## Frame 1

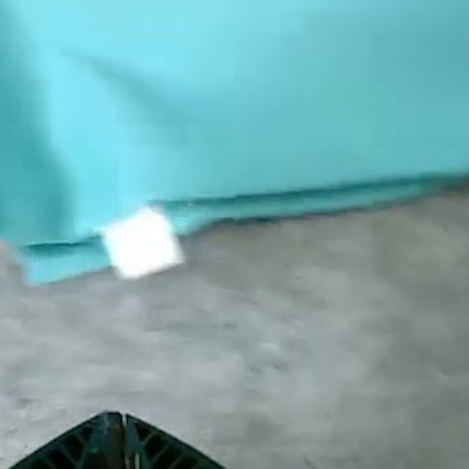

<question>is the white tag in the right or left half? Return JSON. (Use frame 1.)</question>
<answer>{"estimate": "left"}</answer>
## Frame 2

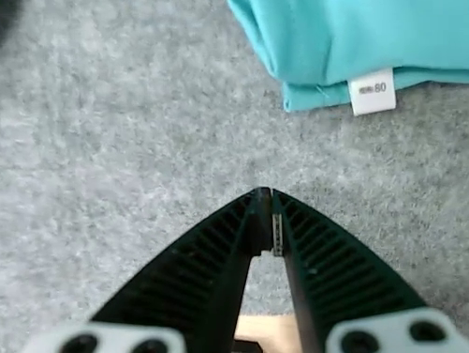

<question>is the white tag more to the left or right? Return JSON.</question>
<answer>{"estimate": "right"}</answer>
